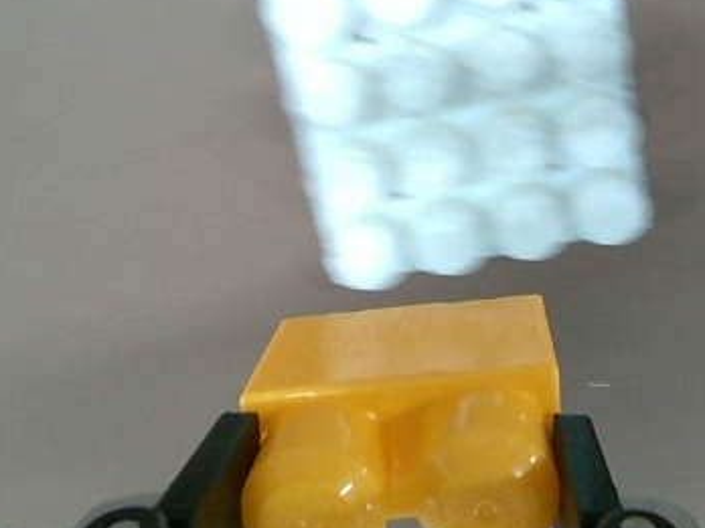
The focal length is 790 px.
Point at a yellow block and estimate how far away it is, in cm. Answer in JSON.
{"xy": [400, 411], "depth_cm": 15.0}
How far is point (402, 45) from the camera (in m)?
0.28
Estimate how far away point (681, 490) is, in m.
0.37
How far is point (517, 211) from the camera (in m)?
0.30
